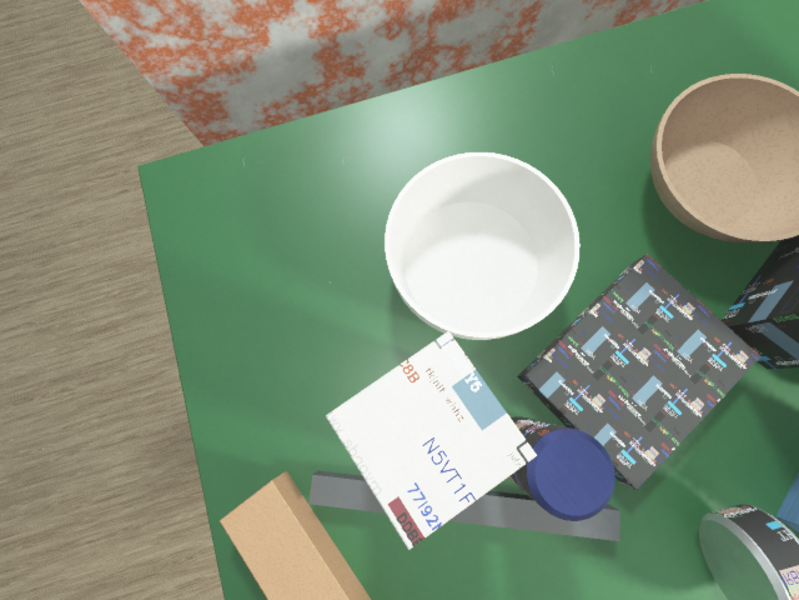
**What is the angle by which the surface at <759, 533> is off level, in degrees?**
54°

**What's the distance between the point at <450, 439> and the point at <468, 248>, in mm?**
265 mm

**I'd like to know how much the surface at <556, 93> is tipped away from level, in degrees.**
0°

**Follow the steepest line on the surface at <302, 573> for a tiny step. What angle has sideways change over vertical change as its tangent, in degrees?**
90°

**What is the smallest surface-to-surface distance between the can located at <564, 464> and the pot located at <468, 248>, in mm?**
68 mm

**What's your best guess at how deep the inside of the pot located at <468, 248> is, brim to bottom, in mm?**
67 mm

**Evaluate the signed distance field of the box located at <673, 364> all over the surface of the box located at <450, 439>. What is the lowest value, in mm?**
58 mm

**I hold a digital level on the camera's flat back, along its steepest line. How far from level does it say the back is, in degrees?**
12°

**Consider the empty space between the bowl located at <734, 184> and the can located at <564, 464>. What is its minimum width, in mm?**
214 mm

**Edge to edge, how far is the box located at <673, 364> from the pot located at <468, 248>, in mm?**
29 mm

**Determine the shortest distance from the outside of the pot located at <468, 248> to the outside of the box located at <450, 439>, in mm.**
22 mm

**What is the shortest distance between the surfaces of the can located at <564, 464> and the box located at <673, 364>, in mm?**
16 mm

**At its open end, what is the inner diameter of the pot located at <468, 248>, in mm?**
151 mm

